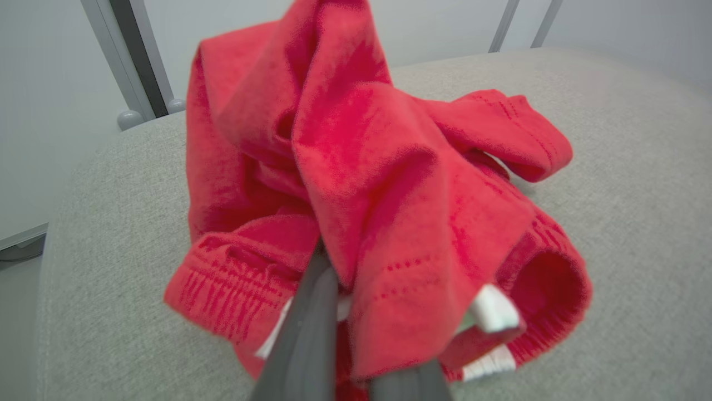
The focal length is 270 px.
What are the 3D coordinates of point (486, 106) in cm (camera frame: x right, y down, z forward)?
(7.6, -5.3, 15.3)

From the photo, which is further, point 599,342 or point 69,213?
point 69,213

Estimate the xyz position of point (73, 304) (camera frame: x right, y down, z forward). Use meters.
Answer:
(-0.141, 0.053, 0.130)

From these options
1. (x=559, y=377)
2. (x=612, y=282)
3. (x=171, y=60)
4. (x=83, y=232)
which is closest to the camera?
(x=559, y=377)

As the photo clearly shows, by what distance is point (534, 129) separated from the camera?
0.156m

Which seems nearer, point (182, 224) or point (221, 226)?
point (221, 226)

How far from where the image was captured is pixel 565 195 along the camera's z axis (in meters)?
0.180

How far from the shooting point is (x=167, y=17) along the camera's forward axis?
0.410 meters

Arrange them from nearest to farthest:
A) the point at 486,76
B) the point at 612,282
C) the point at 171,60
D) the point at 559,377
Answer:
the point at 559,377 < the point at 612,282 < the point at 486,76 < the point at 171,60

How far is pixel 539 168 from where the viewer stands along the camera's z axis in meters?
0.149

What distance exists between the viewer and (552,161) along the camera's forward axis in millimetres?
152

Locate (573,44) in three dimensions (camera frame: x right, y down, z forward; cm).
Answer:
(67.2, -47.2, 79.1)

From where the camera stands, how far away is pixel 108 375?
0.107 metres

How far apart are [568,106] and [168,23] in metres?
0.569

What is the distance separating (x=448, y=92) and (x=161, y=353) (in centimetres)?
31.4

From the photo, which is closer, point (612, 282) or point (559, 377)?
point (559, 377)

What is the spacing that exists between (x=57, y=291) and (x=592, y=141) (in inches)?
15.64

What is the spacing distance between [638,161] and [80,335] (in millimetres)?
394

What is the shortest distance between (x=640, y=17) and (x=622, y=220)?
0.874 meters

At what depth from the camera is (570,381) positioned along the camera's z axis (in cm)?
10.4

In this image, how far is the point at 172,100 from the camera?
488 mm

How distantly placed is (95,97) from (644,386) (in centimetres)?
66.0

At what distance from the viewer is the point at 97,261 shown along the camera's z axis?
14.3 cm
